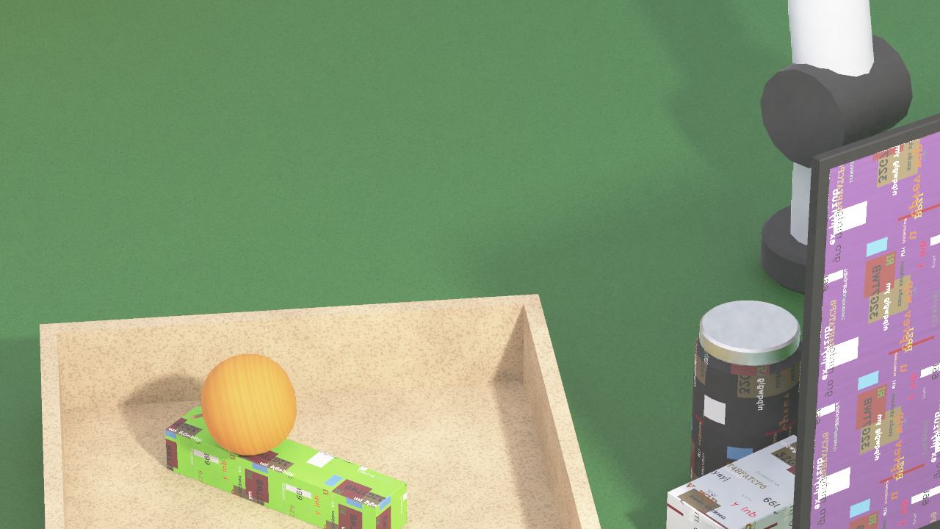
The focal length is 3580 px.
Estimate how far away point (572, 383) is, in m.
2.908
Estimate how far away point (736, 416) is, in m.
2.705
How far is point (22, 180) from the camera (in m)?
3.206
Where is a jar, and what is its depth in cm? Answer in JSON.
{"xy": [743, 383], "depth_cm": 268.9}
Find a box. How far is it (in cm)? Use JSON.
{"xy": [290, 479], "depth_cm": 271.7}
